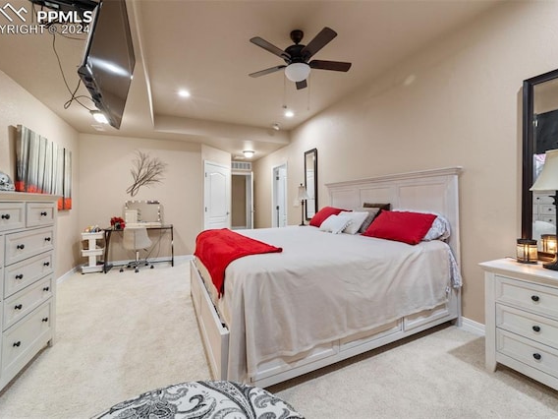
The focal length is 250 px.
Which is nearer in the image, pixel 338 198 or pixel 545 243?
pixel 545 243

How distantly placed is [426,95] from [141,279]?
4.52m

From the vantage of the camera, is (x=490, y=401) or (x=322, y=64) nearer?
(x=490, y=401)

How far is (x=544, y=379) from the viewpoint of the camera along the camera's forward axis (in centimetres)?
147

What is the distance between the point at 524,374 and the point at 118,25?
346cm

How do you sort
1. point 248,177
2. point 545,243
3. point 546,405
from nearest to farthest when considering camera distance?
point 546,405 < point 545,243 < point 248,177

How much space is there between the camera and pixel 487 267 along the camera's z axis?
172 cm

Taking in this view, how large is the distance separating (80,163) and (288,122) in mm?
3919

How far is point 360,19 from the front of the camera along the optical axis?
7.57 ft

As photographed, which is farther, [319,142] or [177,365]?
[319,142]

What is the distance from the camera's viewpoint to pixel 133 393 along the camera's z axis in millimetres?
1585

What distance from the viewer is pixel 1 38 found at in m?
2.01

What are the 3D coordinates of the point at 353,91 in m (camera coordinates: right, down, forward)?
(1.10, -1.73, 3.72)

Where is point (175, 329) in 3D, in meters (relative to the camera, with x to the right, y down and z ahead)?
(-0.95, 1.11, 2.37)

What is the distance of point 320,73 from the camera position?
10.7 ft

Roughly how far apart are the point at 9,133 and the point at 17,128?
0.13 meters

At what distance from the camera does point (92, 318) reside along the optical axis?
2.62m

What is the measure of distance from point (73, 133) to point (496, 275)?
5.89 metres

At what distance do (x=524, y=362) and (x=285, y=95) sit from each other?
3.88 meters

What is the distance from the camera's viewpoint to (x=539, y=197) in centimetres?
187

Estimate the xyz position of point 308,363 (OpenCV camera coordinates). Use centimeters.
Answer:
(20, 99, 163)

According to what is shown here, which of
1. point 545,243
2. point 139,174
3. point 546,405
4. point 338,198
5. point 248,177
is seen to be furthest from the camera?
point 248,177

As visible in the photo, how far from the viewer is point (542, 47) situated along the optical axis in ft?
6.14
